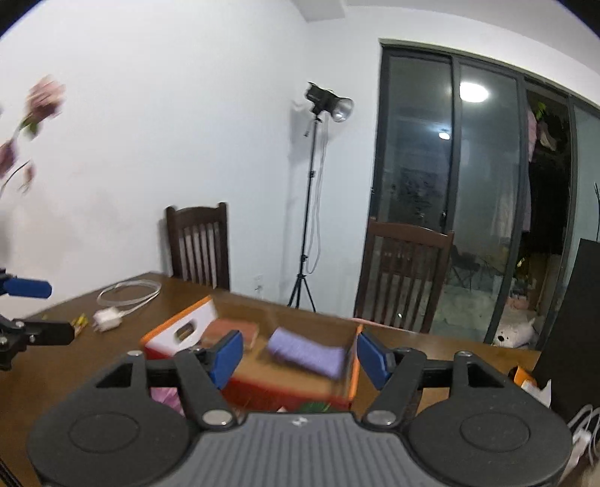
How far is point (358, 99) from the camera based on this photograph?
170.3 centimetres

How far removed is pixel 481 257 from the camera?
1.800 meters

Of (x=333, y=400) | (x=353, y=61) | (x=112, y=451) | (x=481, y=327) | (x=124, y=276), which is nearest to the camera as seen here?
(x=112, y=451)

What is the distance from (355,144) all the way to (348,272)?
0.927 m

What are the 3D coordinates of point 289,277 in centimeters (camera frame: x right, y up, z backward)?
(-9.2, -5.2, -217.7)

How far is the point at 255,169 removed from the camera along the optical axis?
152.7 centimetres

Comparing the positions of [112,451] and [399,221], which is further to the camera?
[399,221]

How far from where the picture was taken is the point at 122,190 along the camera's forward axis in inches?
28.74

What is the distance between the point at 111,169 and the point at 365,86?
5.813 feet

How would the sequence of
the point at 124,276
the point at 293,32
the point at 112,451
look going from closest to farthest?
1. the point at 112,451
2. the point at 124,276
3. the point at 293,32

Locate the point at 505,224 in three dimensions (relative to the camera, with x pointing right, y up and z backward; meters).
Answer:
(1.522, 0.343, -1.658)

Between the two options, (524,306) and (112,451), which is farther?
(524,306)

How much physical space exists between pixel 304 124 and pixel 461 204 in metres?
1.283

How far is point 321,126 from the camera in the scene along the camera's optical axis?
5.809 ft

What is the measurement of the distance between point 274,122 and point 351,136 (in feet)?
1.836

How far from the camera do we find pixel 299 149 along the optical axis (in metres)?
1.893

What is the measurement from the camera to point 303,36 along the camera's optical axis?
160.7 centimetres

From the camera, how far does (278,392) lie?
12.74 inches

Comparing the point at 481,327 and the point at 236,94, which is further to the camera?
the point at 481,327

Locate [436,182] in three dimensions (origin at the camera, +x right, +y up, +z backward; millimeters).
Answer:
(984, 640, -1793)

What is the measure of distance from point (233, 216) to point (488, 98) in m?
2.046

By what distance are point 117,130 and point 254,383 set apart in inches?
32.44

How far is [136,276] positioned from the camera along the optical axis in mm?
856
